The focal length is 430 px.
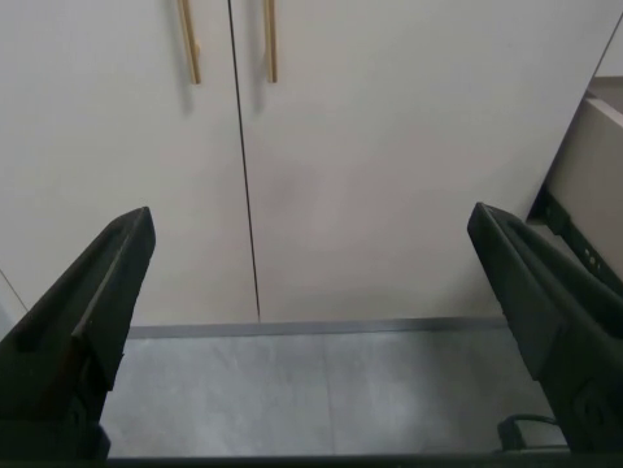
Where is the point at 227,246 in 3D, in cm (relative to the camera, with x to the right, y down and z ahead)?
(-13.0, 1.9, 64.5)

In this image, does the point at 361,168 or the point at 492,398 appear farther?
the point at 492,398

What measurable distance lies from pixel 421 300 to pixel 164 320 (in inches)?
18.63

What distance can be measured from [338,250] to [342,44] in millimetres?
316

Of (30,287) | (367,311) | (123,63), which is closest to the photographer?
(123,63)

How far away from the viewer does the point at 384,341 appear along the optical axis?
899mm

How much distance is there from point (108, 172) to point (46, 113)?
0.323ft

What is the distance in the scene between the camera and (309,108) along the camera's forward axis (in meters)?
0.505

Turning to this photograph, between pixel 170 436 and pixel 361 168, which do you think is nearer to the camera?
pixel 361 168

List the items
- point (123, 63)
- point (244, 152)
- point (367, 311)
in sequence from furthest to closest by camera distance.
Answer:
point (367, 311) → point (244, 152) → point (123, 63)

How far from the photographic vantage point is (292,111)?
0.506m

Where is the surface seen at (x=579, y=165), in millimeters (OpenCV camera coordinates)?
(355, -90, 572)

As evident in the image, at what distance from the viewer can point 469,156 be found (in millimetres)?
575

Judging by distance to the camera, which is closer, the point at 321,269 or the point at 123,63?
the point at 123,63

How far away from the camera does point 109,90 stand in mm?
462

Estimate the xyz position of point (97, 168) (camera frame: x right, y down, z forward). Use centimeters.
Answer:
(-27.8, -8.6, 52.7)

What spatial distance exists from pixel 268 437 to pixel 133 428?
250mm

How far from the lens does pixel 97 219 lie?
1.904 feet

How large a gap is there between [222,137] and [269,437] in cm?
54.1

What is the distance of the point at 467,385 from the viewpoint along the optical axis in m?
0.838

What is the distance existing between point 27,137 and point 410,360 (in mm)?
771

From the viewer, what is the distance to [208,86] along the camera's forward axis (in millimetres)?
474

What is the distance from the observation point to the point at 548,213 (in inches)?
24.86
